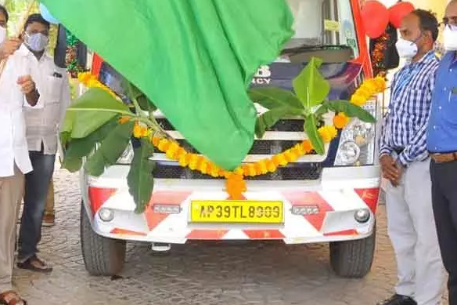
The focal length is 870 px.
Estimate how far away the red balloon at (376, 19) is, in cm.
650.0
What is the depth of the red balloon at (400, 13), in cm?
639.8
